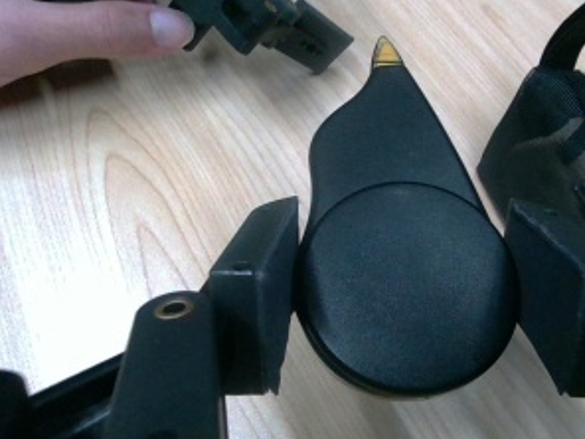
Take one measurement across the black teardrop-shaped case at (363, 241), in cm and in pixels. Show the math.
Actual size ~ 4.6 cm
Edges: (296, 277), (472, 185)
Size in the image = sqrt((472 - 296)**2 + (277 - 185)**2) = 199 px
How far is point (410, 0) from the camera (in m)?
0.259
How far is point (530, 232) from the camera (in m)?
0.088
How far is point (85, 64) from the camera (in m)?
0.209
